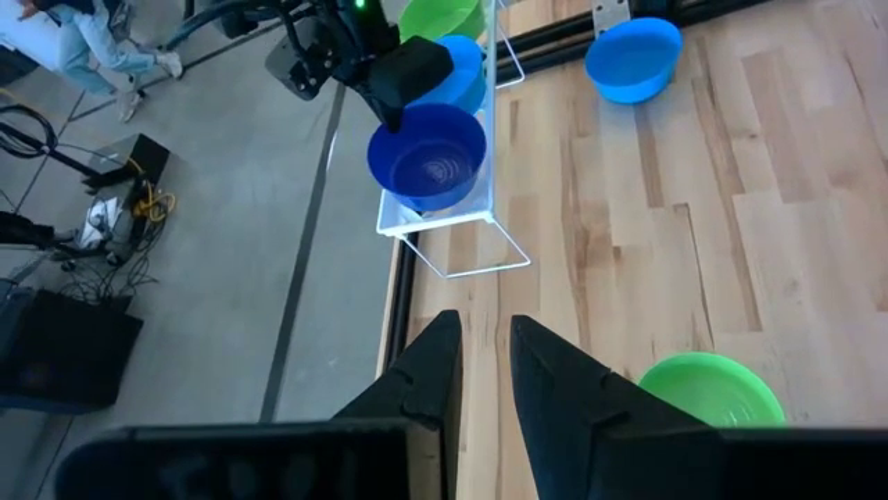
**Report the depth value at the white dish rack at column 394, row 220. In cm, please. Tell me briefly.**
Looks like 49.6 centimeters.

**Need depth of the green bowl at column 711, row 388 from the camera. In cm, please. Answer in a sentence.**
I'd estimate 42.0 centimeters.

